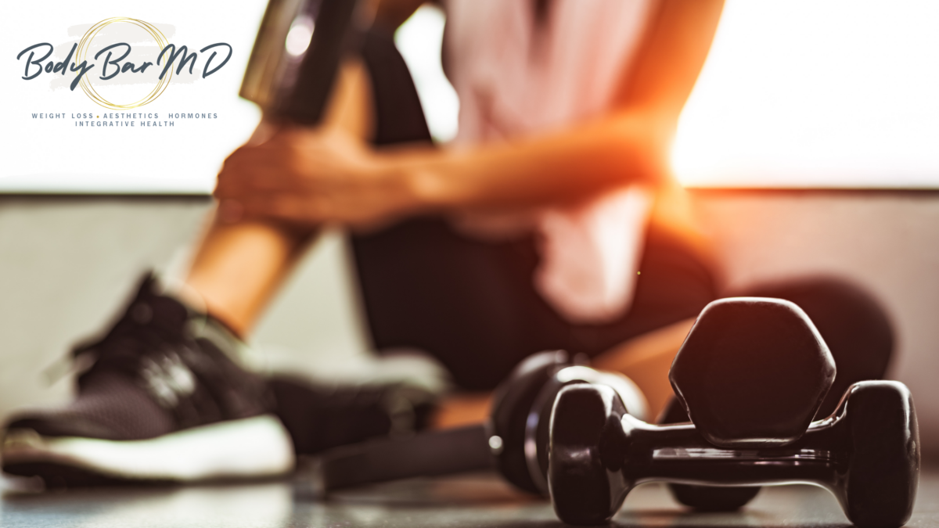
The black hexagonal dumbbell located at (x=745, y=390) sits 0.564 meters from the camera.
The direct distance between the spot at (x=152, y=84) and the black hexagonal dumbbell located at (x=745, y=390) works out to 0.445 meters.
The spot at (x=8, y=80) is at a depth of 0.768 meters.
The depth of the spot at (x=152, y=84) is 0.753 meters.
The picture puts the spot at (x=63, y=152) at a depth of 0.758 meters.
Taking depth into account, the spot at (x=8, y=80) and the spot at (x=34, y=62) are 0.022 meters apart.
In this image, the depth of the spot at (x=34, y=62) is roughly 0.768 meters.
